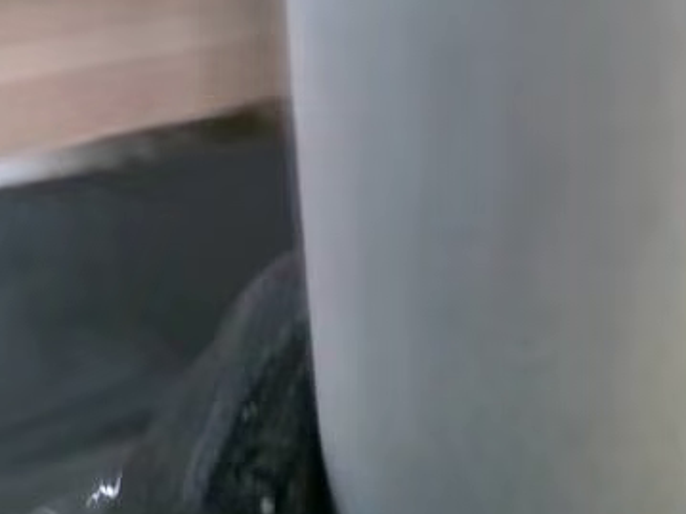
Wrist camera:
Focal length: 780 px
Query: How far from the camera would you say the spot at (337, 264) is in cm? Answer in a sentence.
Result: The z-distance from the camera to the spot at (337, 264) is 5.7 cm.
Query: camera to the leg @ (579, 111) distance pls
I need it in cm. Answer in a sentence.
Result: The distance from the camera to the leg @ (579, 111) comes out to 4.9 cm.
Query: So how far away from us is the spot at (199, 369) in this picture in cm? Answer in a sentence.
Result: From the lens, the spot at (199, 369) is about 6.9 cm away.
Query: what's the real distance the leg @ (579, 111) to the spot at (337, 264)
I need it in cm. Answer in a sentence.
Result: The distance from the leg @ (579, 111) to the spot at (337, 264) is 2.1 cm.
